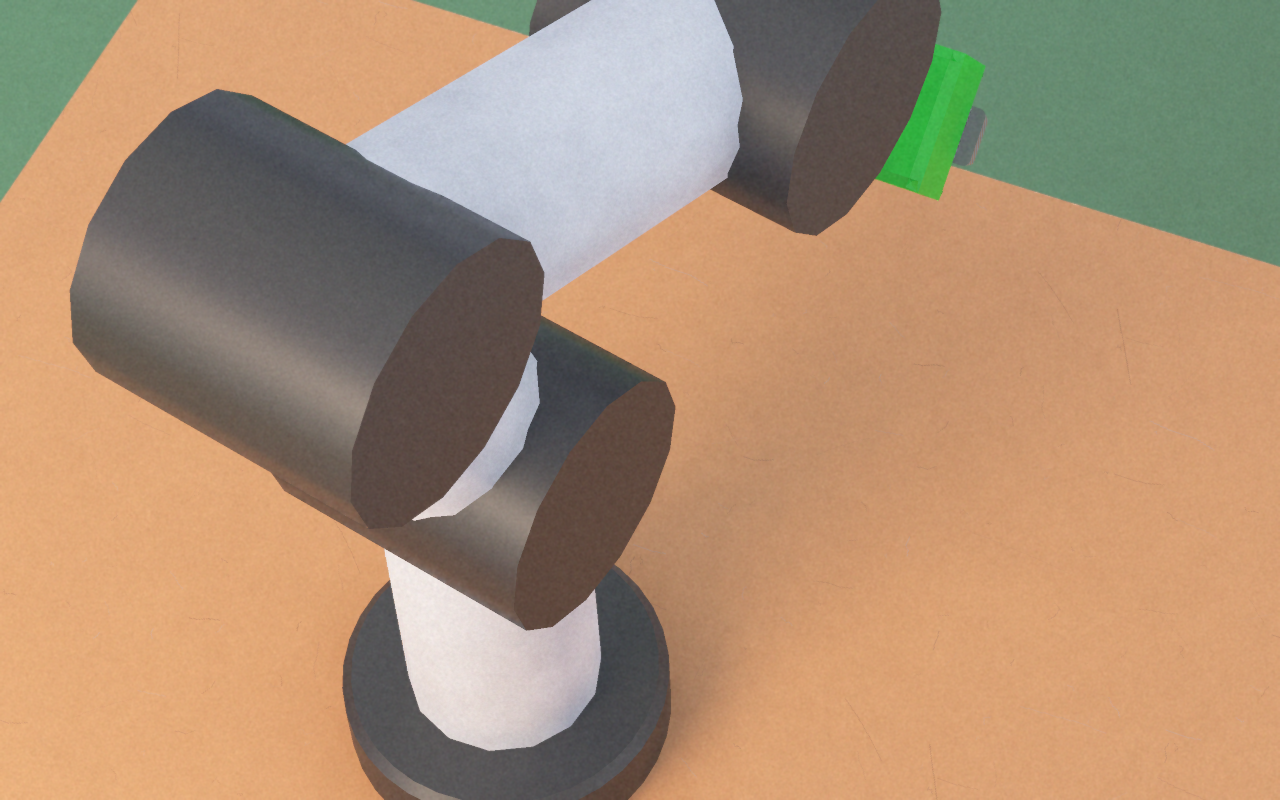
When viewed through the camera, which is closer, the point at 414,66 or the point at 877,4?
the point at 877,4

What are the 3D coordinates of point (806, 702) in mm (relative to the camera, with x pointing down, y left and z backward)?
(123, -68, -1320)

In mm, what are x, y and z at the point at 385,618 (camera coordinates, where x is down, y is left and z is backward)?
(88, 102, -1309)

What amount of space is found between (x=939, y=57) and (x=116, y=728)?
428mm

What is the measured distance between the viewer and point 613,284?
1444mm

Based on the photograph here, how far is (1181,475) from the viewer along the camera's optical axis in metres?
1.375

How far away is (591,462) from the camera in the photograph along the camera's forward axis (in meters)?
1.119

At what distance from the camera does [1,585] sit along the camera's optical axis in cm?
136.6

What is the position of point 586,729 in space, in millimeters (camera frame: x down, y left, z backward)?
(129, 21, -1277)

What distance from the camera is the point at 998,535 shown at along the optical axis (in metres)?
1.362

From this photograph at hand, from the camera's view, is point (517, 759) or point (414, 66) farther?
point (414, 66)

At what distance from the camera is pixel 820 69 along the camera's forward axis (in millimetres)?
1073

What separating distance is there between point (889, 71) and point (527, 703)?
29.0 cm

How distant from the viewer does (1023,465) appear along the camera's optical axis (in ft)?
4.531

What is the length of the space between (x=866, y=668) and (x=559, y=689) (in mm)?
145

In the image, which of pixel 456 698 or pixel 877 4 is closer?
pixel 877 4

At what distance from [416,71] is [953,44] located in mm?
885

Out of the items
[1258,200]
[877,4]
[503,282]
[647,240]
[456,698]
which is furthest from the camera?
[1258,200]

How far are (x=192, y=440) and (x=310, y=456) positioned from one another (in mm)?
451

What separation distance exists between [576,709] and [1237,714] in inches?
10.53

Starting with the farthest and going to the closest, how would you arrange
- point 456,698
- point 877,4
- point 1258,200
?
point 1258,200, point 456,698, point 877,4

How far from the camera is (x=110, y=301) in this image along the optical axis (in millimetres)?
980

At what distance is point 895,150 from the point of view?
1.256 m
